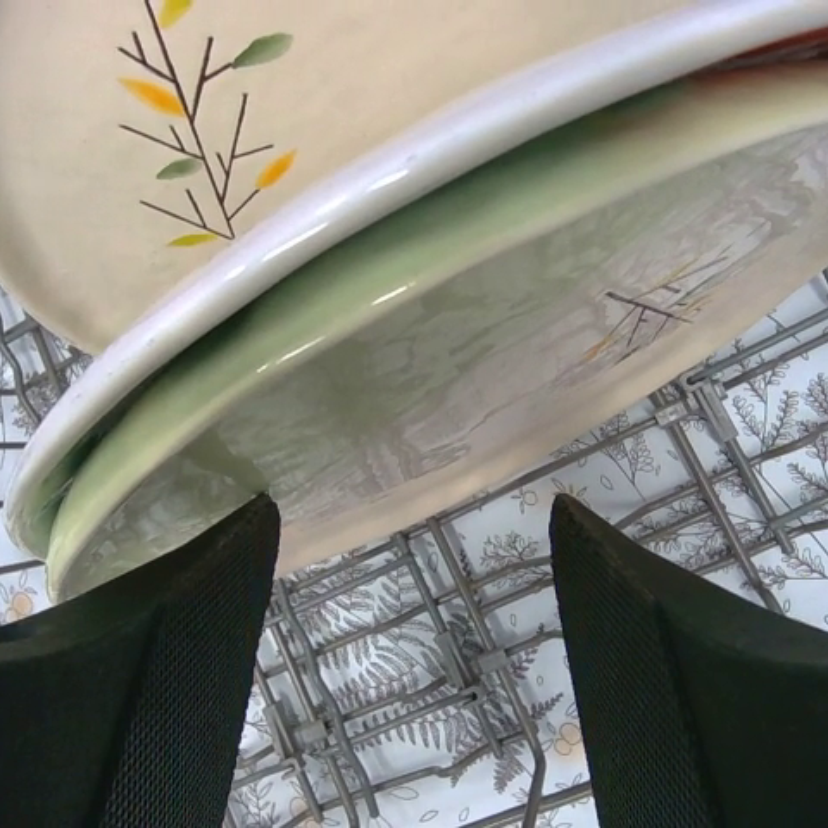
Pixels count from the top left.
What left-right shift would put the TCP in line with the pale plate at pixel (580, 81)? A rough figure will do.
Right by 18 mm.
